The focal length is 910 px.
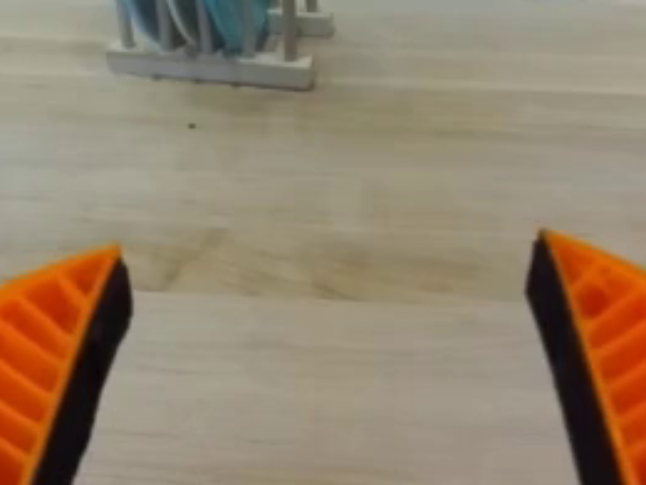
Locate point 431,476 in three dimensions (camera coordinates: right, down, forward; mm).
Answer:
(40, 86, 339)

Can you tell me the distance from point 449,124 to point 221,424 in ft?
0.772

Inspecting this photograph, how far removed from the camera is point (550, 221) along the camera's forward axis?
1.474 ft

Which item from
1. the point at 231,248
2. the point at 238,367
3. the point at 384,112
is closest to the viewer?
the point at 238,367

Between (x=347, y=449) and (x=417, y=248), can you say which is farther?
(x=417, y=248)

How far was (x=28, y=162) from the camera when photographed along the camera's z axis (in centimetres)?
48.2

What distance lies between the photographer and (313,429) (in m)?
0.354

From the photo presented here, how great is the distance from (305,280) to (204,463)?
0.106 m

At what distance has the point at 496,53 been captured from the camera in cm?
57.1

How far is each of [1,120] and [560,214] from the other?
0.313m

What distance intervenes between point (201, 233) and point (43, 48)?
219 mm

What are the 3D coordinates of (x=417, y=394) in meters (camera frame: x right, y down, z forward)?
(0.037, 0.061, 0.367)

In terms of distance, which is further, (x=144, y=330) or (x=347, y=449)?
(x=144, y=330)

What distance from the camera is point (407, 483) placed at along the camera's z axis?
336 mm

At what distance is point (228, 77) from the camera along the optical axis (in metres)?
0.540

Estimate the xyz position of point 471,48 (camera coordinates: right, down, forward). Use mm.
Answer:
(95, -124, 576)

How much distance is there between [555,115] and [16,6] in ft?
1.223

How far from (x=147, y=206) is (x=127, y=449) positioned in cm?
14.7

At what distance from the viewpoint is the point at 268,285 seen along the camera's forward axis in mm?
413

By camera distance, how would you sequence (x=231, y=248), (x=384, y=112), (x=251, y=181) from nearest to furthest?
(x=231, y=248)
(x=251, y=181)
(x=384, y=112)

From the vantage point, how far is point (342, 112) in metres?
0.521

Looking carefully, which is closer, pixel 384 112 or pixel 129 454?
pixel 129 454

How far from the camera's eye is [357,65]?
22.05 inches
